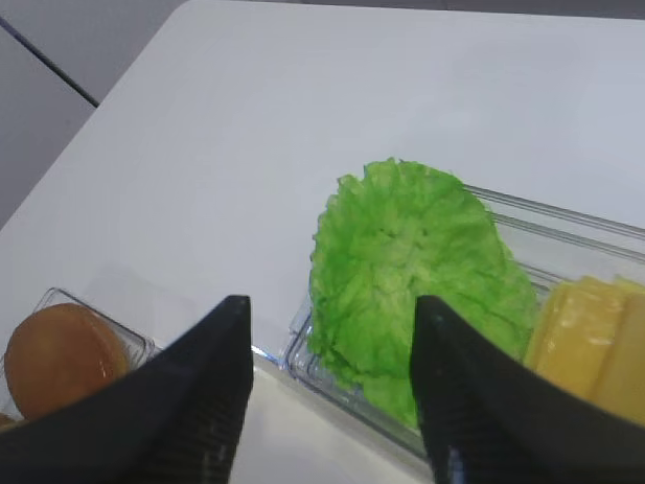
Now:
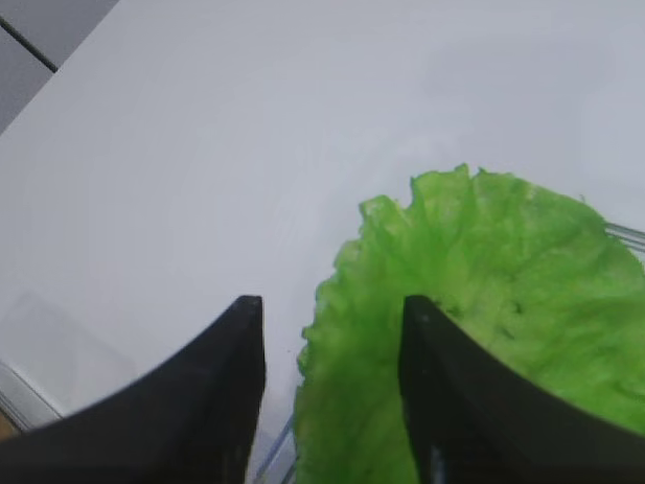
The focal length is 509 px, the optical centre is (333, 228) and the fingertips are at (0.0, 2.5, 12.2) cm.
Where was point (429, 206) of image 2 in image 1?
[374, 179]
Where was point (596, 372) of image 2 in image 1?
[467, 264]
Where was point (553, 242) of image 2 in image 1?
[440, 195]
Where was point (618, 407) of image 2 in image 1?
[480, 282]
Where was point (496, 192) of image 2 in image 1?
[409, 172]
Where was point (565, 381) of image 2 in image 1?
[451, 269]
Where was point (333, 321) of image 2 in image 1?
[326, 232]
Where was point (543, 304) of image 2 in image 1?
[437, 229]
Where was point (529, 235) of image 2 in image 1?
[427, 193]
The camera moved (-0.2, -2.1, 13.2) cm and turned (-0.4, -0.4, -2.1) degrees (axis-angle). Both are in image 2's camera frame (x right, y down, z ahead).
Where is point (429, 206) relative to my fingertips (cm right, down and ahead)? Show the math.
Match in image 1: (374, 179)
Lens distortion: small
Corrected for the turn = (374, 179) rotated by (0.4, 0.4, 2.1) degrees = (379, 177)
Parallax in x = 379 − 429 = -50 px
Pixels from centre = 379 − 333 = 46 px
Depth = (focal length × move right − pixels from centre × move ahead) / parallax = (509 × (-0.2) − 46 × 13.2) / (-50) = (-101.8 − 607.2) / (-50) = -709 / (-50) = 14.2 cm
Right of the camera = (x − centre x) × depth / focal length = (429 − 333) × 14.2 / 509 = 2.7 cm
Down from the camera = (y − centre y) × depth / focal length = (206 − 228) × 14.2 / 509 = -0.6 cm
Offset = (right, down, depth) − fingertips = (2.7, -0.6, 14.2) − (0.0, 2.5, 12.2) = (2.7, -3.1, 2.0) cm
Between the fingers? no
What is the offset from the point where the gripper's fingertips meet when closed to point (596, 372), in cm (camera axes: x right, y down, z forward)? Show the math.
Match in image 1: (467, 264)
Lens distortion: small
Corrected for the turn = (467, 264) rotated by (0.4, 0.4, 2.1) degrees = (469, 265)
Parallax in x = 469 − 596 = -127 px
Pixels from centre = 469 − 333 = 136 px
Depth = (focal length × move right − pixels from centre × move ahead) / parallax = (509 × (-0.2) − 136 × 13.2) / (-127) = (-101.8 − 1795.2) / (-127) = -1897 / (-127) = 14.9 cm
Right of the camera = (x − centre x) × depth / focal length = (596 − 333) × 14.9 / 509 = 7.7 cm
Down from the camera = (y − centre y) × depth / focal length = (372 − 228) × 14.9 / 509 = 4.2 cm
Offset = (right, down, depth) − fingertips = (7.7, 4.2, 14.9) − (0.0, 2.5, 12.2) = (7.7, 1.7, 2.7) cm
Between the fingers? no
